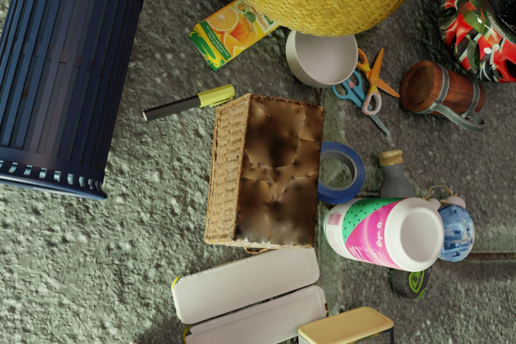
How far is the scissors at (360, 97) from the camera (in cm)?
68.4
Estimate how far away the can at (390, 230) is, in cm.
58.7
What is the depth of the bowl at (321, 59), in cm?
63.5
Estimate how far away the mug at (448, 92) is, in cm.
69.4
